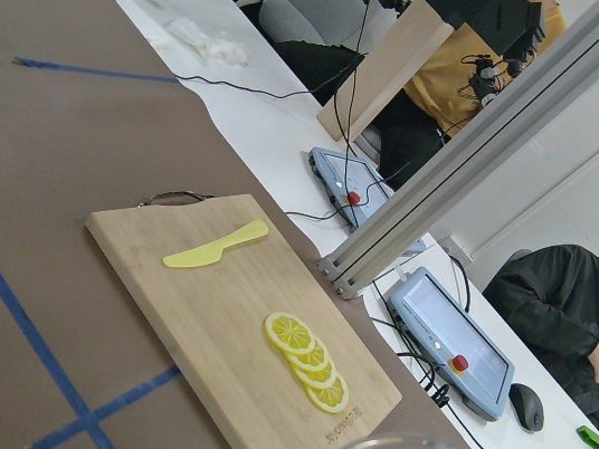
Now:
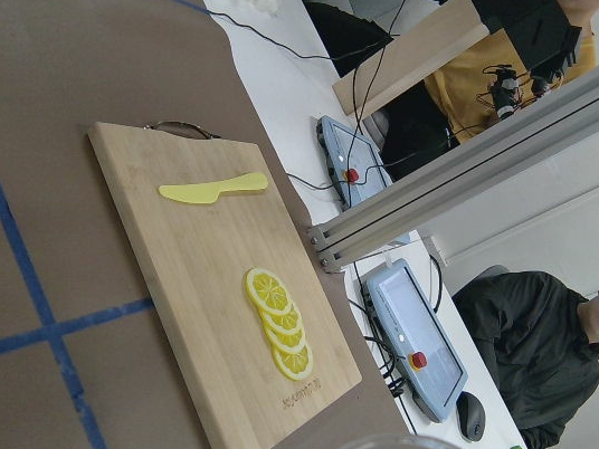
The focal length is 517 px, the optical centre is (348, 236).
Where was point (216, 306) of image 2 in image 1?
[240, 359]
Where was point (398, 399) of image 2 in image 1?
[446, 407]
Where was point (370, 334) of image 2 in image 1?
[405, 349]
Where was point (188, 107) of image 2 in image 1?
[177, 176]
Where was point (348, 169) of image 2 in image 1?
[347, 193]
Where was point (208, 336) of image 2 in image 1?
[239, 390]
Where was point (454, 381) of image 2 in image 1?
[501, 375]
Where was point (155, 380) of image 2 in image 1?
[197, 444]
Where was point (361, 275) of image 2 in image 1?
[383, 293]
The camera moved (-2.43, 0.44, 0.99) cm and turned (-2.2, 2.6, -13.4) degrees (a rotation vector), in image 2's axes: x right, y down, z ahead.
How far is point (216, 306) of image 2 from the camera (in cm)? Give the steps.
Same point in image 1: (240, 359)
Lens distortion: small
Without the rotation = (240, 359) rotated by (2.2, -2.6, 13.4) degrees = (193, 309)
Shift in x = 193 - 216 = -23 px
Pixels from centre = 193 - 348 = -155 px
Depth = (focal length * move right - pixels from centre * move ahead) / shift = (517 * (-2.43) - (-155) * 0.99) / (-23) = (-1256.31 - (-153.45)) / (-23) = -1102.86 / (-23) = 48.0 cm
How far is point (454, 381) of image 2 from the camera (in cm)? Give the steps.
Same point in image 1: (501, 375)
Lens distortion: small
Without the rotation = (501, 375) rotated by (2.2, -2.6, 13.4) degrees = (441, 381)
Shift in x = 441 - 454 = -13 px
Pixels from centre = 441 - 348 = 93 px
Depth = (focal length * move right - pixels from centre * move ahead) / shift = (517 * (-2.43) - 93 * 0.99) / (-13) = (-1256.31 - 92.07) / (-13) = -1348.38 / (-13) = 103.7 cm
